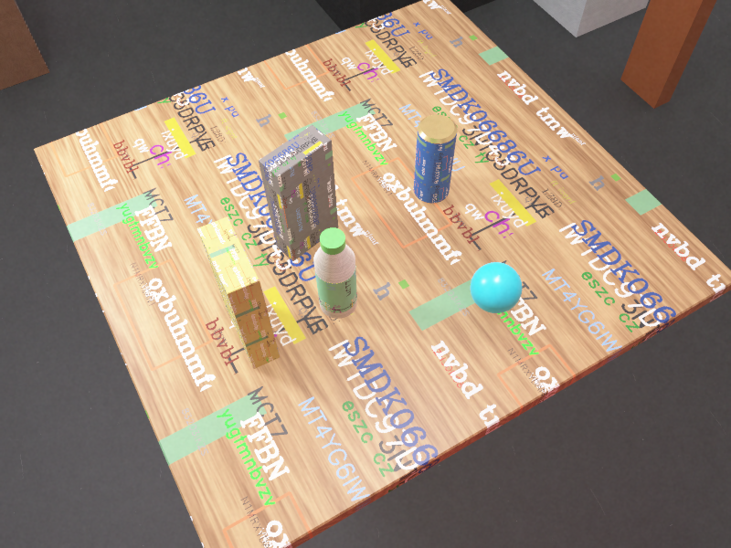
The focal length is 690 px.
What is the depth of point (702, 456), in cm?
153.0
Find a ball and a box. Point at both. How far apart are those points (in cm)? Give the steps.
Ball: at (496, 288), depth ≈ 87.2 cm
Box: at (301, 191), depth ≈ 87.5 cm
Offset across the image ≈ 27.5 cm
Depth offset = 87.5 - 87.2 = 0.3 cm
Total distance = sqrt(offset across the image^2 + depth offset^2) = sqrt(27.5^2 + 0.3^2) = 27.5 cm
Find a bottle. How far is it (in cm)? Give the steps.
Pixel: (335, 275)
Edge pixels: (315, 274), (355, 271)
Size in pixels = sqrt((355 - 315)^2 + (274 - 271)^2) = 40 px
Actual size ≈ 4.9 cm
Depth = focal length * actual size / size in pixels = 690 * 4.9 / 40 = 84.5 cm
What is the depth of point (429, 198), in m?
1.011
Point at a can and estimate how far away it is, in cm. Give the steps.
Pixel: (434, 158)
Edge pixels: (416, 157), (452, 160)
Size in pixels = sqrt((452 - 416)^2 + (160 - 157)^2) = 36 px
Actual size ≈ 5.0 cm
Depth = focal length * actual size / size in pixels = 690 * 5.0 / 36 = 95.8 cm
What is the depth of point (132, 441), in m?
1.567
